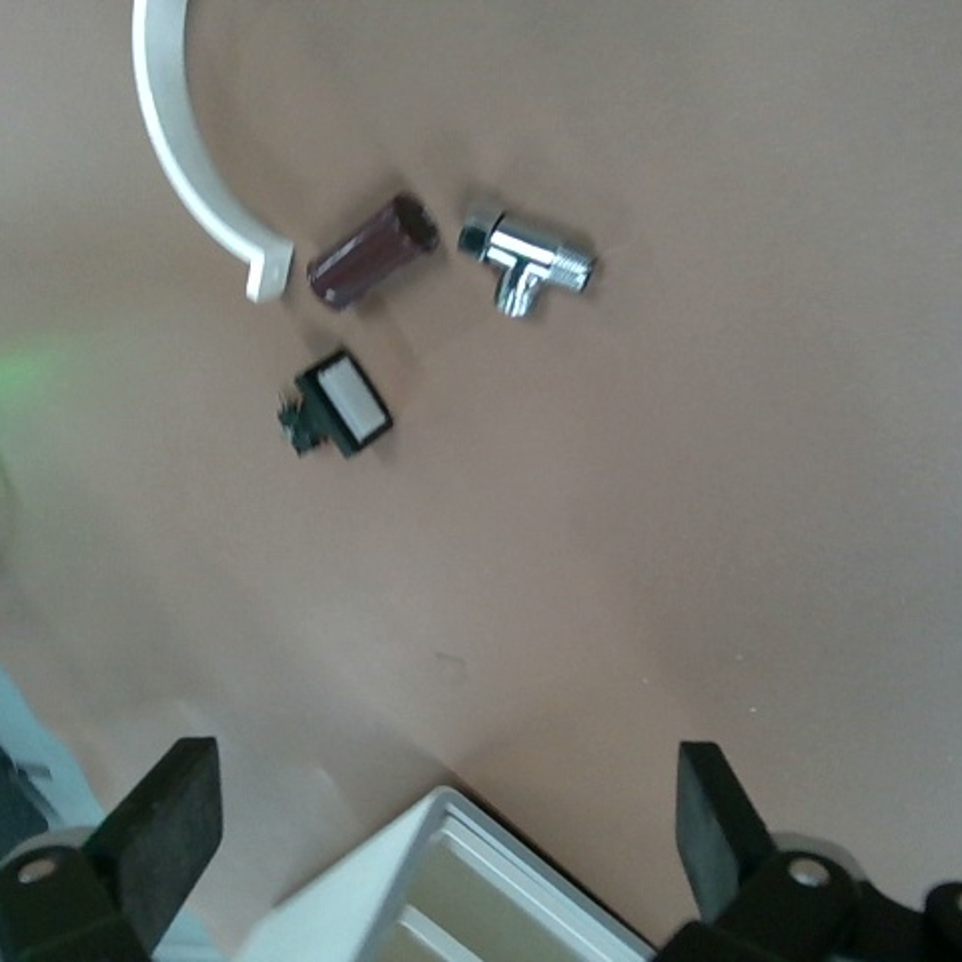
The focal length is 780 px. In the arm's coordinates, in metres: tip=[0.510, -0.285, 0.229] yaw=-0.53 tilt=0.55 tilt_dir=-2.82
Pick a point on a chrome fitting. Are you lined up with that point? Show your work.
Chrome fitting: pixel (528, 257)
Where the gripper would land: (662, 396)
Error right in the picture ≈ -0.059 m
Error up in the picture ≈ 0.064 m
Picture right, in the arm's axes = (cos(yaw), sin(yaw)) = (cos(-0.53), sin(-0.53)) = (0.863, -0.506)
Picture up, in the arm's axes = (-sin(yaw), cos(yaw)) = (0.506, 0.863)
Move = error right · picture right + error up · picture up = -0.059 · (0.863, -0.506) + 0.064 · (0.506, 0.863) = (-0.019, 0.085) m
Goal = tip + move = (0.510, -0.285) + (-0.019, 0.085) = (0.491, -0.200) m
Length of the move = √((-0.019)² + 0.085²) = 0.087 m
Lined up (within 0.02 m)? 0.087 ≥ 0.02, so no
